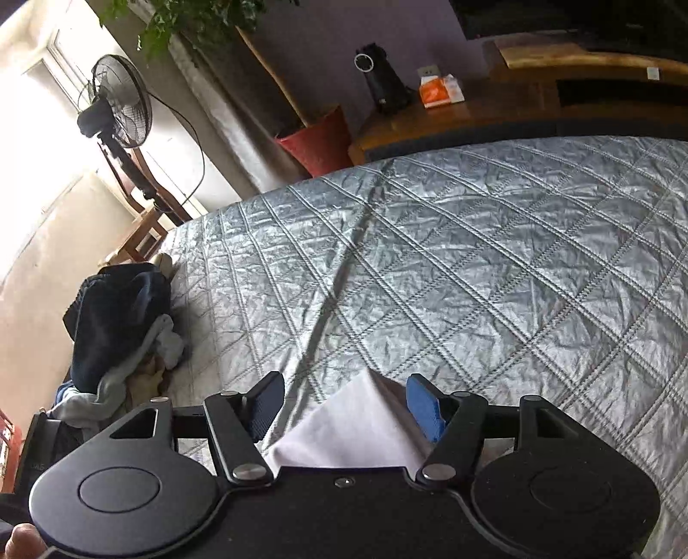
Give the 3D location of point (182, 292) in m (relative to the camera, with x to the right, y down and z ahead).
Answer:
(-0.290, 0.000, 0.451)

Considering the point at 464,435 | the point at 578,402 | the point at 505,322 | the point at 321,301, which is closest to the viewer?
the point at 464,435

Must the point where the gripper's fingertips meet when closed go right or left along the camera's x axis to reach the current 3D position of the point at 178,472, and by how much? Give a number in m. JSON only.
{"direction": "left", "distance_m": 0.039}

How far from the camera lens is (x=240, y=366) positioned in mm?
276

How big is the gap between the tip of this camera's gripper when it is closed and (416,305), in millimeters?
109

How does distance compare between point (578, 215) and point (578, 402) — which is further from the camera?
point (578, 215)

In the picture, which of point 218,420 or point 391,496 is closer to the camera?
point 391,496

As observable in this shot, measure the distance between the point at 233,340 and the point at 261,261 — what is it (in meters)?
0.120

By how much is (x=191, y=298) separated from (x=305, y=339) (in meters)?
0.273

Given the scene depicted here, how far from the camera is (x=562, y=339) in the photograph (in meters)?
0.147

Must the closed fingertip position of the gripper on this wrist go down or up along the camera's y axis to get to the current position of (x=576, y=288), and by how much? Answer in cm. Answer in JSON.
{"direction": "up", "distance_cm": 3.9}

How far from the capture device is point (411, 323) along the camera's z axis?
21.3 centimetres

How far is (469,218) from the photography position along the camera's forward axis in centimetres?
24.8

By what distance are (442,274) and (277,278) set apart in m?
0.193

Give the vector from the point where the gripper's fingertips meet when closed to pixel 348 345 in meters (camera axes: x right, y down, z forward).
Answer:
(0.001, 0.007, 0.101)

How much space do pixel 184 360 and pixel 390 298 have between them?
281 mm

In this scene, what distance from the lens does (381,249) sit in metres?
0.280

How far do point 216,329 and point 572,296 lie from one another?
37.2 cm

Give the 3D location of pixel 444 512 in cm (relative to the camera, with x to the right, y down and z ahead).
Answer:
(2.0, 4.3, 4.2)

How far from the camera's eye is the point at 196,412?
0.275ft

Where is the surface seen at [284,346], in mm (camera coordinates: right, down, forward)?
(-58, 51, 264)

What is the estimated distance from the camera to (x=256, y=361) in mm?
270

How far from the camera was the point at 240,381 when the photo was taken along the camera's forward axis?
26.5 cm

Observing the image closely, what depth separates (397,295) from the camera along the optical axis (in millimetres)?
236

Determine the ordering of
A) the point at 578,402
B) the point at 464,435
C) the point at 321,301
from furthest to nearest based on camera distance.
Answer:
the point at 321,301, the point at 578,402, the point at 464,435

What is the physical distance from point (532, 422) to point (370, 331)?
16.5 cm

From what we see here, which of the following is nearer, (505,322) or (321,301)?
(505,322)
